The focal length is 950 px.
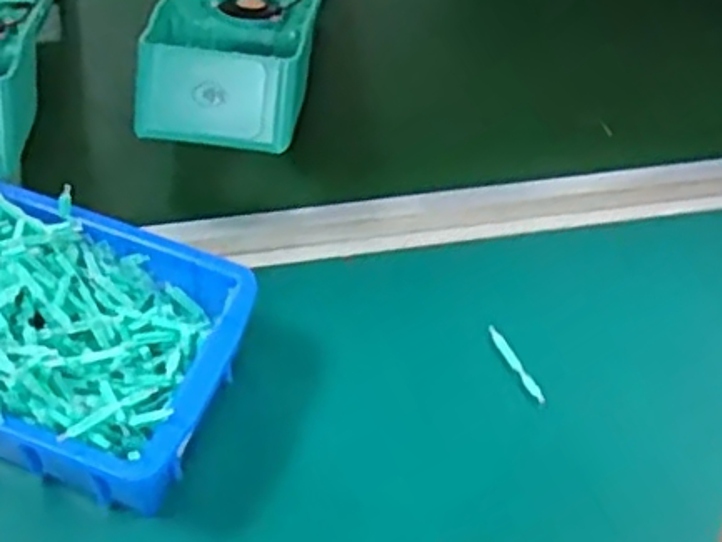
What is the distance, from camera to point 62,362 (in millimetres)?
342

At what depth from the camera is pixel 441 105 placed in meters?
0.525

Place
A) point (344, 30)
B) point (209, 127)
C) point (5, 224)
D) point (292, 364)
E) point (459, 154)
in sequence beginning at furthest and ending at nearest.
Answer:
point (344, 30)
point (459, 154)
point (209, 127)
point (292, 364)
point (5, 224)

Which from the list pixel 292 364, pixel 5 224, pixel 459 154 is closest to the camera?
pixel 5 224

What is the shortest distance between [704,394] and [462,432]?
0.360 ft

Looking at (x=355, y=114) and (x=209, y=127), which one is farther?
(x=355, y=114)

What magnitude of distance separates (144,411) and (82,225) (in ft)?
0.264

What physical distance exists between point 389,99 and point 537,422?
211 mm

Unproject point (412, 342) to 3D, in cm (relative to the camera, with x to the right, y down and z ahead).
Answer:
(2.3, 3.1, 41.7)

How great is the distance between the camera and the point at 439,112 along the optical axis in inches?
20.56

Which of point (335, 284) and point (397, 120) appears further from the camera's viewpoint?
point (397, 120)

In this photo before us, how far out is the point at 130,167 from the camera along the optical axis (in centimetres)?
47.1

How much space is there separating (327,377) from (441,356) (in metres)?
0.050

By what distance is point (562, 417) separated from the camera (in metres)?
0.402

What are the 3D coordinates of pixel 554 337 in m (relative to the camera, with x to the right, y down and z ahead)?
(0.086, 0.029, 0.423)

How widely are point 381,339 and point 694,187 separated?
0.189m

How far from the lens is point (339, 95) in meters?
0.524

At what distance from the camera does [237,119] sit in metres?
0.454

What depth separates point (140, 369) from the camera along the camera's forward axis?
0.352m

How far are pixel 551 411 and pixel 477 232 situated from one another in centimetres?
9.9

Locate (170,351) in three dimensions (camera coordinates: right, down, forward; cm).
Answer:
(-7.1, 3.0, 35.7)

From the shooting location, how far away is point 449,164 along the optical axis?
495 mm

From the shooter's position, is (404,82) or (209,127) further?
(404,82)
